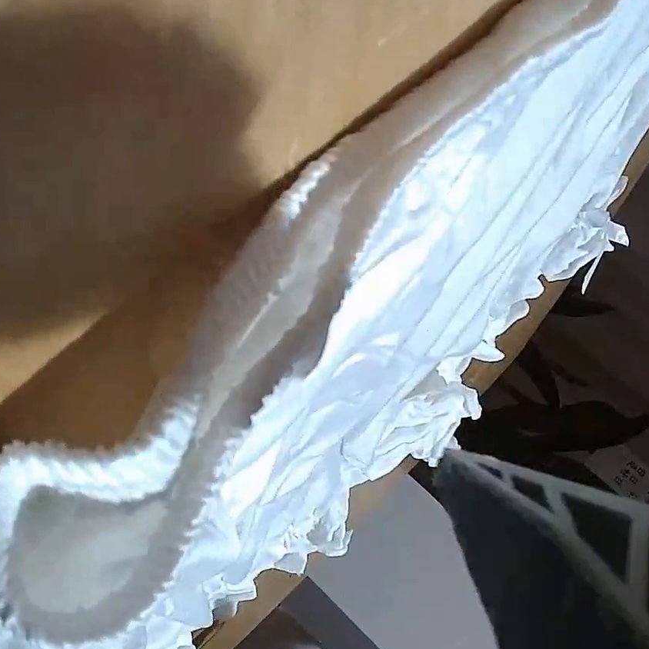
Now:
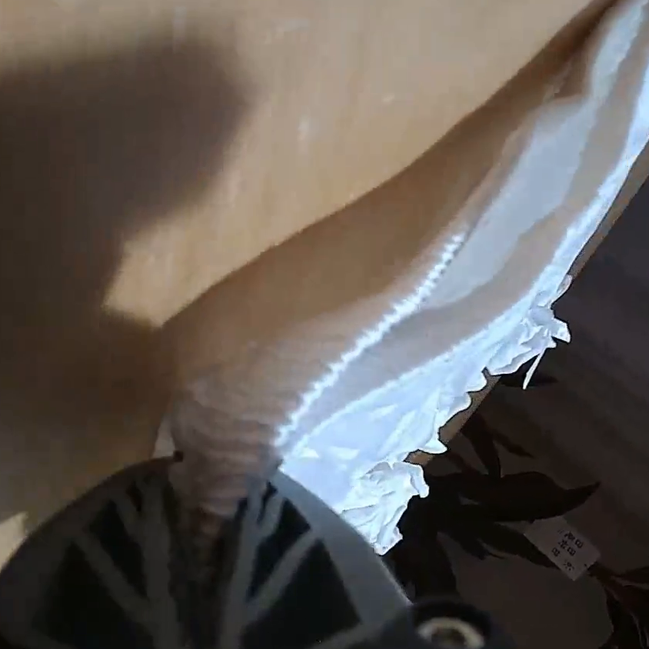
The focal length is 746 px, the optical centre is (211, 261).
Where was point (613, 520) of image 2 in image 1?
out of view
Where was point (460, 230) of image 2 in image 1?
[519, 69]
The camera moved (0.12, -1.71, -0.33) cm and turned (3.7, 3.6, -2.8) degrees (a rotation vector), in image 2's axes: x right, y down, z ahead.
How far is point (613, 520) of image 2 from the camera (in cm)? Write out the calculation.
Match in image 1: out of view, so can't triangulate
Estimated depth ≈ 134.2 cm
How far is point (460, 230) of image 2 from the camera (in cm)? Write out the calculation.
Match in image 1: (519, 69)
Lens distortion: small
Without the rotation = (519, 69) rotated by (-3.7, -3.6, 2.8) degrees = (469, 137)
Parallax in y = 137 - 230 = -93 px
Pixels from centre = 137 - 261 = -124 px
Depth = (focal length * move down - pixels from centre * move ahead) / parallax = (746 * (-1.71) - (-124) * (-0.33)) / (-93) = (-1275.66 - 40.92) / (-93) = -1316.58 / (-93) = 14.2 cm
